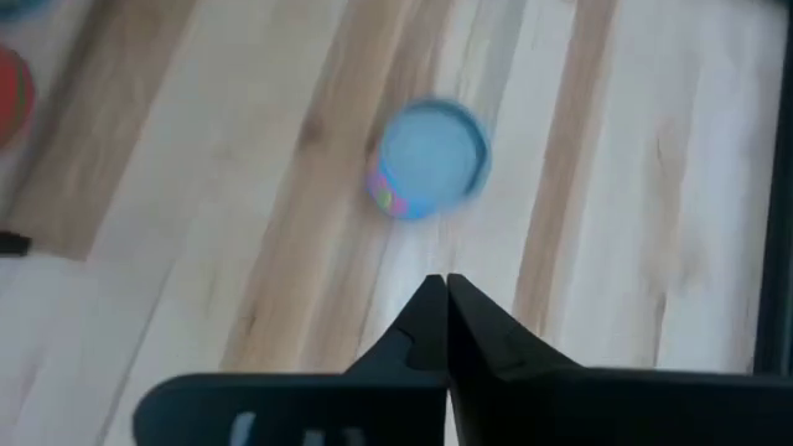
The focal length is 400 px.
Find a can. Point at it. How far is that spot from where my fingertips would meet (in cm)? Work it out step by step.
Where the fingertips would meet: at (438, 295), depth: about 10.9 cm
Can: at (428, 159), depth: about 22.5 cm
Ahead = object depth - fingertip depth = 22.5 - 10.9 = 11.6 cm
Right of the fingertips: about 0.5 cm
Down from the fingertips: about -5.6 cm
Straight-line distance = sqrt(ahead^2 + right^2 + down^2) = sqrt(11.6^2 + 0.5^2 + (-5.6)^2) = 12.9 cm
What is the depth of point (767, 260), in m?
0.346
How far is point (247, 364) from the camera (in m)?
0.239
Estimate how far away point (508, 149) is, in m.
0.300
